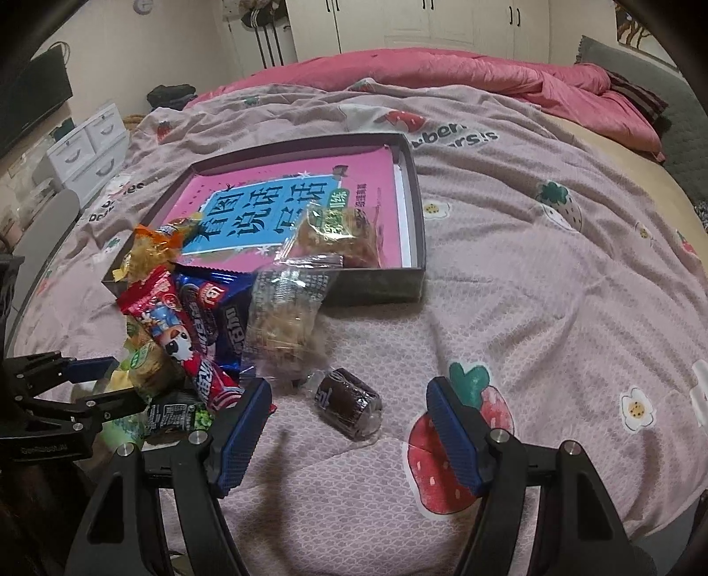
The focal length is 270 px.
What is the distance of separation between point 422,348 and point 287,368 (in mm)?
78

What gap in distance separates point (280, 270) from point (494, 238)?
6.57 inches

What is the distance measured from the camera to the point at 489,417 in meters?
0.101

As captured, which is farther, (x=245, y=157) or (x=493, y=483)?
(x=245, y=157)

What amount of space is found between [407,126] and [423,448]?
0.382 m

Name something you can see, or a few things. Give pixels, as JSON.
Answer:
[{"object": "pink duvet", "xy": [442, 71]}]

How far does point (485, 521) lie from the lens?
0.140 ft

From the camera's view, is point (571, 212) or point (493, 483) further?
point (571, 212)

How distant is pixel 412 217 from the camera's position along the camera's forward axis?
8.20 inches

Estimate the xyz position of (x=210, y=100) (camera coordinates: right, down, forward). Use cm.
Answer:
(-37.3, -55.5, 48.9)

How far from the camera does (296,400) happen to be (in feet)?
0.489

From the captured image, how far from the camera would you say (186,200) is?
0.296 metres

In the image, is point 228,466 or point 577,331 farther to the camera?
point 577,331

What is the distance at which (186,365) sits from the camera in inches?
4.88

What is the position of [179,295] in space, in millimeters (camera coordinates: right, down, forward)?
(-111, -9, 152)

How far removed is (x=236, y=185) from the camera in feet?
0.975

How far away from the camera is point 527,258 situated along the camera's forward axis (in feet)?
0.567

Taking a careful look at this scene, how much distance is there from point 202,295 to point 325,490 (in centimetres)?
12.6
